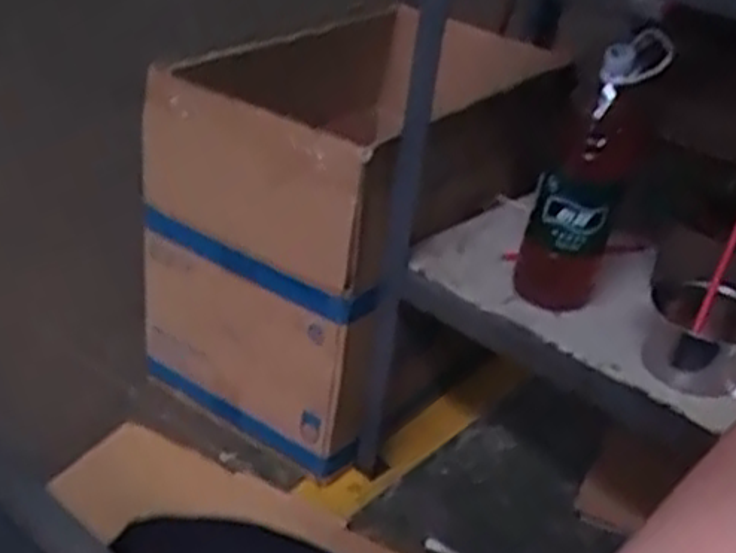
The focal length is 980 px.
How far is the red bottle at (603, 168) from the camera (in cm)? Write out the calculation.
Edge pixels: (647, 24), (541, 308)
Physical span ≈ 35.8 cm
Span in the image = √((647 − 541)² + (308 − 24)²) = 303 px
Distance from the camera = focal length × physical span / span in the image = 980 × 35.8 / 303 = 115.8 cm
